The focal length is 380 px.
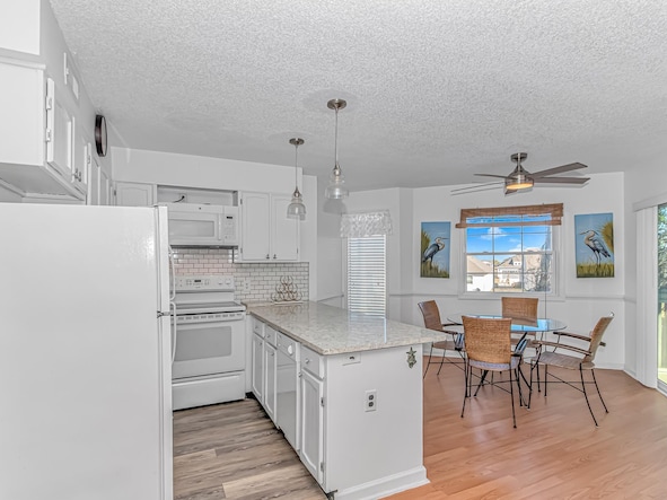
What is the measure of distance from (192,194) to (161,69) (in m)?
2.01

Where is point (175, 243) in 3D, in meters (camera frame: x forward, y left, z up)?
(3.62, 1.52, 0.06)

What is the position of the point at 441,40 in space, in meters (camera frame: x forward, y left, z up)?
(1.84, -0.53, 1.03)

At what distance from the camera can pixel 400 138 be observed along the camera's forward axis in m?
3.36

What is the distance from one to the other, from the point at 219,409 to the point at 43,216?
8.24ft

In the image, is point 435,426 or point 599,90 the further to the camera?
point 435,426

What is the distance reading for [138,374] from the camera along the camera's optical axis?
1760 mm

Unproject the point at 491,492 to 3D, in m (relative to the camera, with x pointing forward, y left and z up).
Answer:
(2.20, -0.93, -1.43)

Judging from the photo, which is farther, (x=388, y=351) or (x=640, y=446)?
(x=640, y=446)

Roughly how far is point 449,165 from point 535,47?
2424mm

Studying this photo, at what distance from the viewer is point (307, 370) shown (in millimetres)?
2329

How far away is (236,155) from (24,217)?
2458 mm

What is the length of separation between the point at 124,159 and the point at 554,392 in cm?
489

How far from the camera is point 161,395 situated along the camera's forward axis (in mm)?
1827

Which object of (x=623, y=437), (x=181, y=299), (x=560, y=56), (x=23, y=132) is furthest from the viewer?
(x=181, y=299)

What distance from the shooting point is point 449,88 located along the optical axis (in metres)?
2.37

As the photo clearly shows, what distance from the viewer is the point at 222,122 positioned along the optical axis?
297 centimetres

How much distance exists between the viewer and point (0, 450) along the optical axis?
1.52m

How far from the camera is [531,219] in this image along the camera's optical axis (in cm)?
504

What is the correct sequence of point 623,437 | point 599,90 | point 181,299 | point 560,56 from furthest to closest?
point 181,299, point 623,437, point 599,90, point 560,56

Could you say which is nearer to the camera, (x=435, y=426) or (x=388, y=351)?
(x=388, y=351)

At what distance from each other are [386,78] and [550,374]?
13.1 ft

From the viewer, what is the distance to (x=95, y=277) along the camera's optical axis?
5.51 feet
